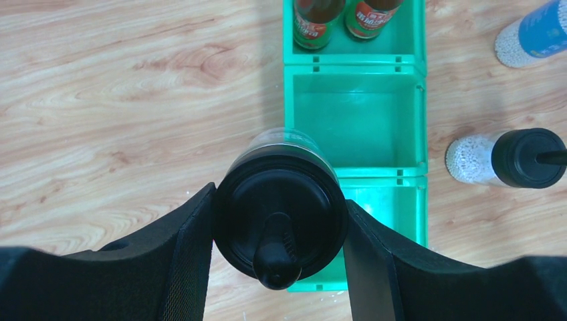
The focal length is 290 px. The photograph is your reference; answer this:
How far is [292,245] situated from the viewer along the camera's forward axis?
97 millimetres

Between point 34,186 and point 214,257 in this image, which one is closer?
point 214,257

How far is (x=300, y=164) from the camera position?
0.121m

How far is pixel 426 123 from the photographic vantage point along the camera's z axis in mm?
392

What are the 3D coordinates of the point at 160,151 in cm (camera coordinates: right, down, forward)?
(-16.9, -1.6, 37.8)

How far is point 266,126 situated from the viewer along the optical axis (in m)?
0.383

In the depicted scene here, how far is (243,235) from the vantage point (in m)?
0.121

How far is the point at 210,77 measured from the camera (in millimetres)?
380

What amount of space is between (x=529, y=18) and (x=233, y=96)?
37.4 centimetres

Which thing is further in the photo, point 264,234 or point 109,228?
point 109,228

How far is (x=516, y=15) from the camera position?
1.299 ft

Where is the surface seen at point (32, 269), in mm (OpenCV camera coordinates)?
(-29, 12, 32)

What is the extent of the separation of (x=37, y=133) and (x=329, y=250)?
43.1 cm

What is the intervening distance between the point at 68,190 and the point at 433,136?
49.2 centimetres

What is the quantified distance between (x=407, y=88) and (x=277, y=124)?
0.561ft

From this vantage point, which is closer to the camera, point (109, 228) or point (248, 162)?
point (248, 162)

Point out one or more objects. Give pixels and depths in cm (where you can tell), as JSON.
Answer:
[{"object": "clear black-capped shaker", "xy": [281, 194]}, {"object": "green bin", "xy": [354, 110], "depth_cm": 38.7}]

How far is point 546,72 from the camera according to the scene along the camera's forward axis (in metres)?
0.398
